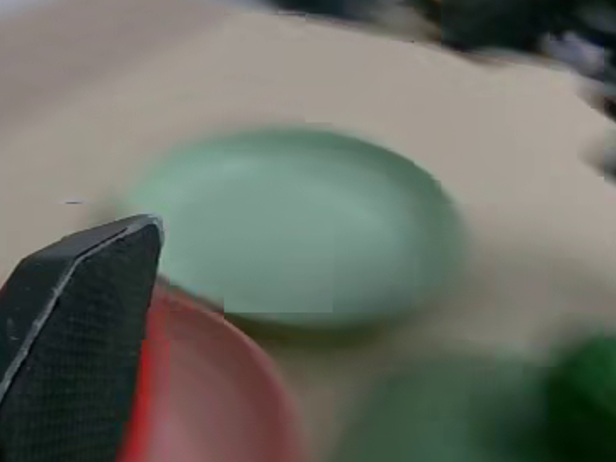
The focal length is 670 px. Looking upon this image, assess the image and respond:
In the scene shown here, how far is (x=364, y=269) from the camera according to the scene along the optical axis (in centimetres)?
38.1

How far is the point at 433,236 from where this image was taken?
1.305 ft

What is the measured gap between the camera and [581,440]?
0.885ft

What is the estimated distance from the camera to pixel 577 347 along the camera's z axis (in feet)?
0.873

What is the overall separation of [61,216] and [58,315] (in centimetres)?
36.8

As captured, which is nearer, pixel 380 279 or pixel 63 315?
pixel 63 315

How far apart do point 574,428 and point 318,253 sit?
0.560ft

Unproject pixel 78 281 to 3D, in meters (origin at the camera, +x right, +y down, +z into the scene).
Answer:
(-0.025, 0.005, 0.076)

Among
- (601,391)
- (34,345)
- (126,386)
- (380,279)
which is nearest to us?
(34,345)

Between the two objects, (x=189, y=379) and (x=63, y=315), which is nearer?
(x=63, y=315)

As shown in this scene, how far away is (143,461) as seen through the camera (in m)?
0.269

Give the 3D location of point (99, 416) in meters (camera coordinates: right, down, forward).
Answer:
(-0.024, 0.021, 0.079)

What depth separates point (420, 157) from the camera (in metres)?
0.499

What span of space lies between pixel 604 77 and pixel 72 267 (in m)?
0.218

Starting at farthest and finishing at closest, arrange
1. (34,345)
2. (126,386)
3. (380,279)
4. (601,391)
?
(380,279), (601,391), (126,386), (34,345)

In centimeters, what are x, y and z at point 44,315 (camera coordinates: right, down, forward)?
(-2.6, 0.8, 6.9)

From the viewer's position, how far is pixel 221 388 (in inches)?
11.43

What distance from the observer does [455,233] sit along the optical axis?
39.6 centimetres

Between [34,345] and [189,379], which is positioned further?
[189,379]

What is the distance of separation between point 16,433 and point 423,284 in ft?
1.051

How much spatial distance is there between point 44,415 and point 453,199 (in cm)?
41.1

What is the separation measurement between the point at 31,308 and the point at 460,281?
13.38 inches

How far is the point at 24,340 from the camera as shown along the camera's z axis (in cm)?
6.6
